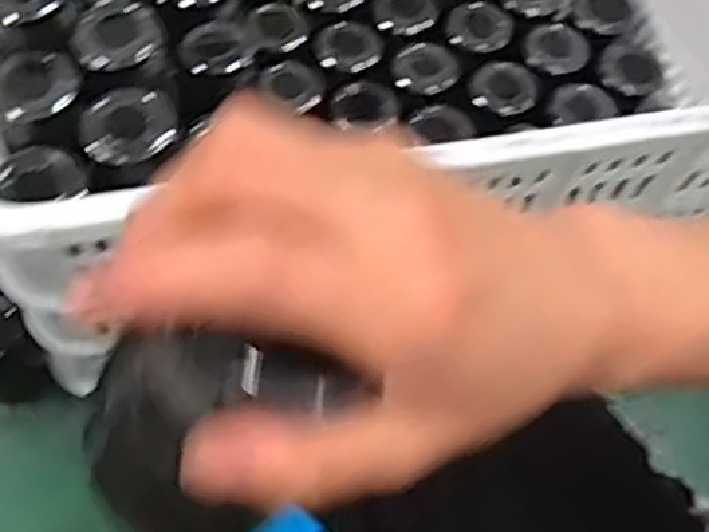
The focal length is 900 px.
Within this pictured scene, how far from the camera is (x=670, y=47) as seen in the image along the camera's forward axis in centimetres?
85.3

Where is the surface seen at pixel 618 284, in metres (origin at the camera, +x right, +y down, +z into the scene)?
(0.070, 0.004, 0.252)

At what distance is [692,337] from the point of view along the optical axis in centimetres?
26.6

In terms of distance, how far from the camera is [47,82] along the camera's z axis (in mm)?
560

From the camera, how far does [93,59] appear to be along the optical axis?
1.906ft

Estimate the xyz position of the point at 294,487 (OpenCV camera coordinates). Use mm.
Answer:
(-14, 48, 201)

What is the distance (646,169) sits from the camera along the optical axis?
60.5cm

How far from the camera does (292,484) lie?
0.657 ft

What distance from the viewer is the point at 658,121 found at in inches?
21.46

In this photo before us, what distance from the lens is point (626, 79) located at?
83.7 centimetres

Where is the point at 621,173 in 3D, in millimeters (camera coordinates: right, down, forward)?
(170, -61, 605)

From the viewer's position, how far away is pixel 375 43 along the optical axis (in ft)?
2.77
